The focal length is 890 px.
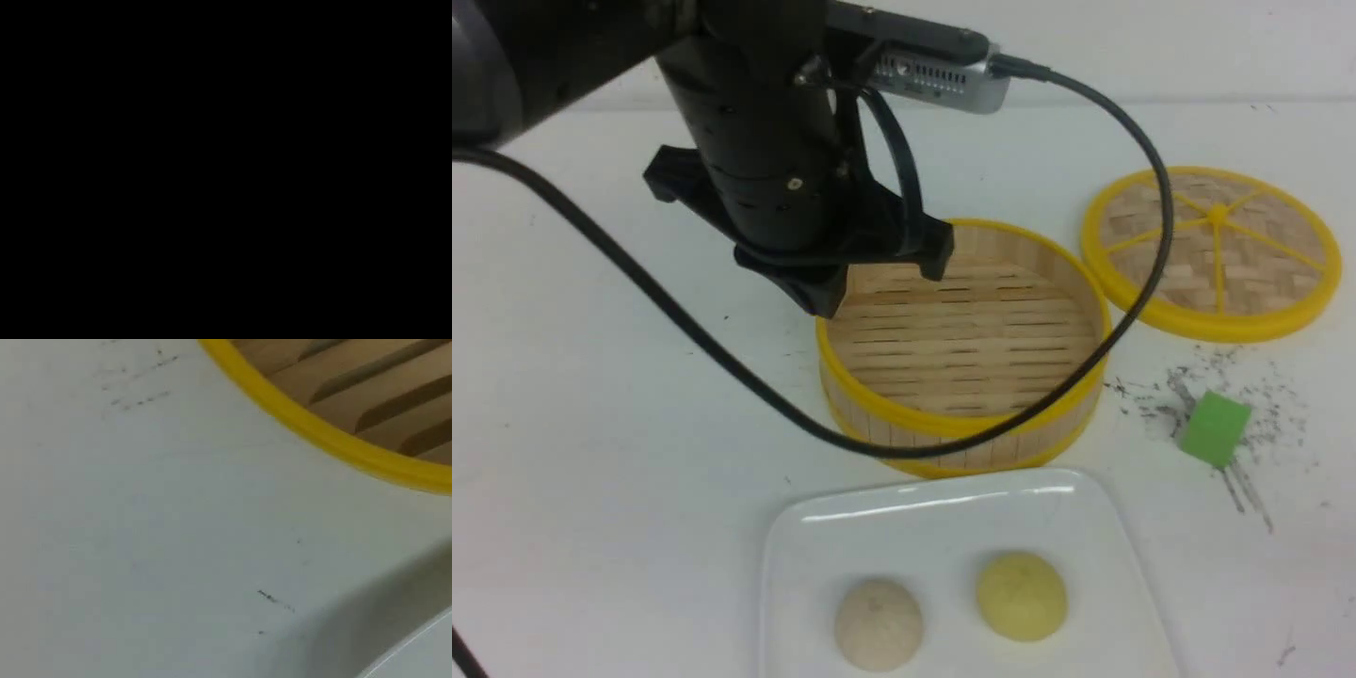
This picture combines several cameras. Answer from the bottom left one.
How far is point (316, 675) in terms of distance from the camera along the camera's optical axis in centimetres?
31.3

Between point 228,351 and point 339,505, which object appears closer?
point 228,351

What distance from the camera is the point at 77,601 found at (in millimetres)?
330

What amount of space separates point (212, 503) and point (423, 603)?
0.271ft

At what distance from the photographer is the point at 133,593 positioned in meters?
0.326

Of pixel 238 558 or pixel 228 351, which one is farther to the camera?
pixel 238 558

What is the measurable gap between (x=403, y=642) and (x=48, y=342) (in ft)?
0.536

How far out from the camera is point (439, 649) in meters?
0.298

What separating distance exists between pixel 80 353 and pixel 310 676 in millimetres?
140

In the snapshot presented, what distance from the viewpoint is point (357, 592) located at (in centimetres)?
30.9

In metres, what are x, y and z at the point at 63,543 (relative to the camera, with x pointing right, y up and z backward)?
(-0.057, -0.013, -0.331)

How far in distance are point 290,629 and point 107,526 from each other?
7.5 cm

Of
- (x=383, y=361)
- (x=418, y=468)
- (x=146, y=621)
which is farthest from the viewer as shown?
(x=146, y=621)

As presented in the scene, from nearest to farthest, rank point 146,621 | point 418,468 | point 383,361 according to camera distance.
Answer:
point 418,468, point 383,361, point 146,621

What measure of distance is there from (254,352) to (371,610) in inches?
3.83

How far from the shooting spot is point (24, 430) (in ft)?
1.093

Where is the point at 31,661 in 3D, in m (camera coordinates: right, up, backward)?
(-0.069, -0.055, -0.333)

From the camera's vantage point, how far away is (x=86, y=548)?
329 mm

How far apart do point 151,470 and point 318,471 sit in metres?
0.059

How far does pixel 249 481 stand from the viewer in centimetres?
31.7

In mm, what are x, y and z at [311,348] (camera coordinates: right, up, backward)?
(27, 51, -285)

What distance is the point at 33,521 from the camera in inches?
13.11

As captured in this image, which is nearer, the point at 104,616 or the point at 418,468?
the point at 418,468
